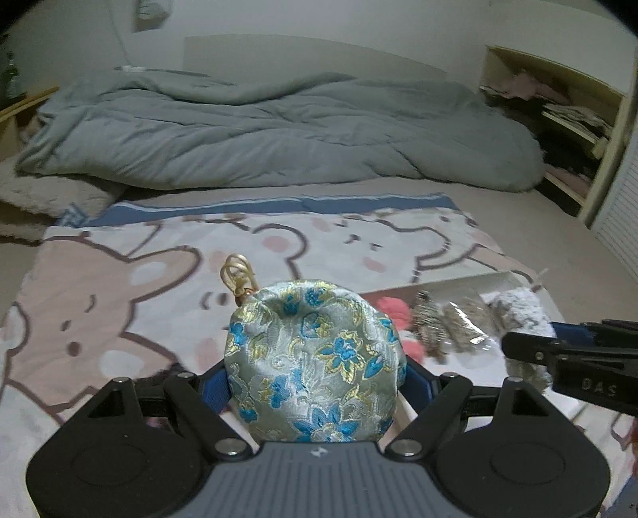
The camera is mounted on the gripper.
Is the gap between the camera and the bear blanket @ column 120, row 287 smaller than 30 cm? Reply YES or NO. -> NO
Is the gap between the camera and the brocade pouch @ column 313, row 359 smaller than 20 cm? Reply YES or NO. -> YES
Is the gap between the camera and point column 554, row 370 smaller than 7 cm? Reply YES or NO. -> NO
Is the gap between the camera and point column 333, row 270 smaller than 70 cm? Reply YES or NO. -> YES
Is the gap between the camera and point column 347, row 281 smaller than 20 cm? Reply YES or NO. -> NO
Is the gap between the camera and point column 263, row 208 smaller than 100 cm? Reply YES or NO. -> YES
